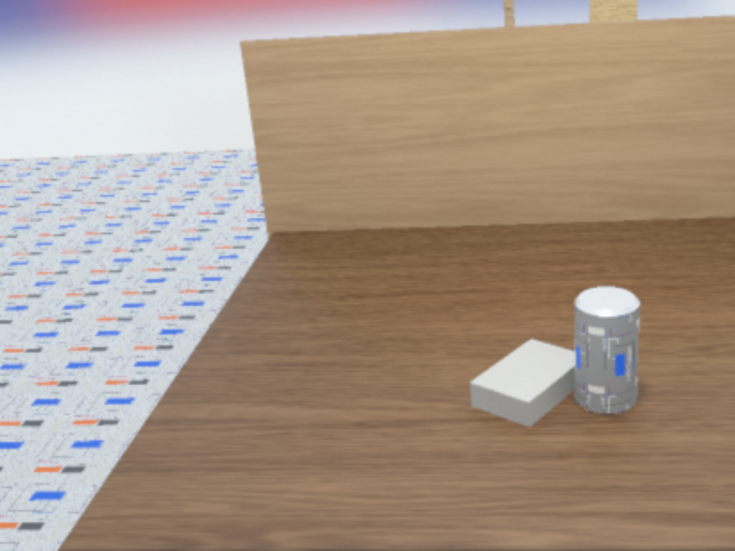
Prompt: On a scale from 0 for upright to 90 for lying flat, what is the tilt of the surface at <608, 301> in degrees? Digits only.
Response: 89

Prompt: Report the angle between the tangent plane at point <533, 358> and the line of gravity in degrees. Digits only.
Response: 90

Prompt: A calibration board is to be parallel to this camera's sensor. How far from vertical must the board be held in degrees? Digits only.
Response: 23

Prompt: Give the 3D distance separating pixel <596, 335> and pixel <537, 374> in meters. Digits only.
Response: 0.094

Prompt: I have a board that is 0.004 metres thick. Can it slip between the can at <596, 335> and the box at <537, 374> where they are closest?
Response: Yes.

